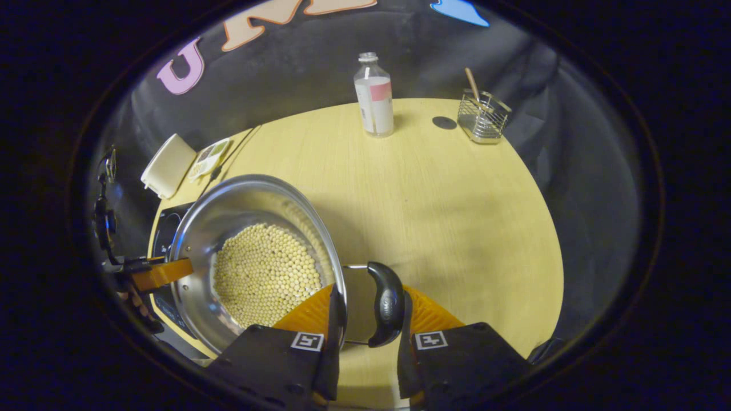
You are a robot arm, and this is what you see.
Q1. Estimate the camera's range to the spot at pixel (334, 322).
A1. Approximately 8.5 cm.

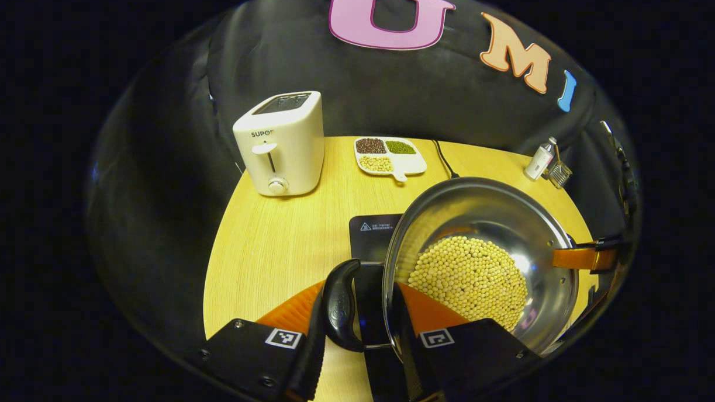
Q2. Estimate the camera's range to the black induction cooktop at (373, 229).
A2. Approximately 22.5 cm.

